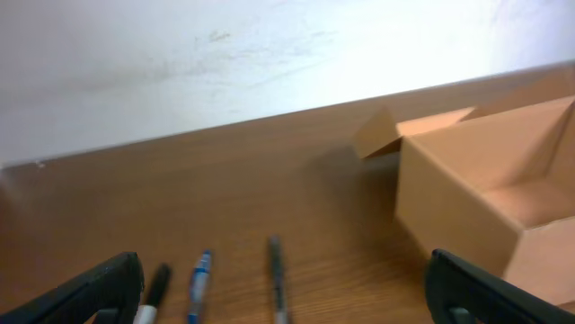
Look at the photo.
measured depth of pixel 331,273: 27 cm
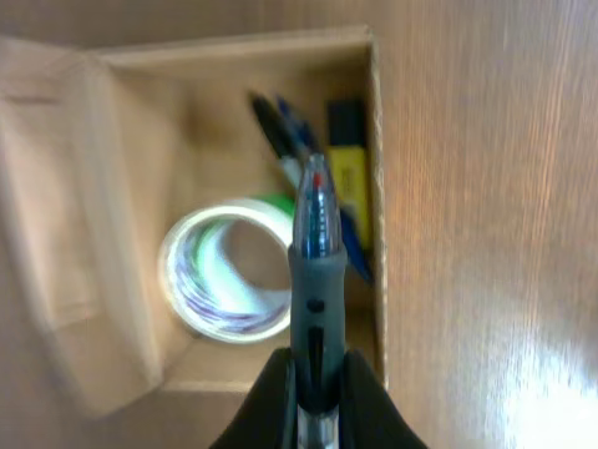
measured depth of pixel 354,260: 28 cm
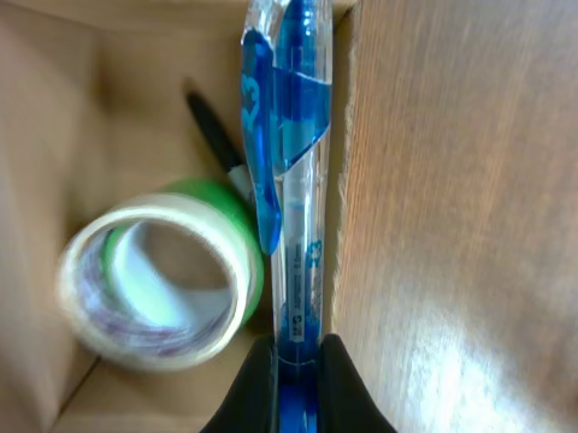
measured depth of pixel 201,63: 23 cm
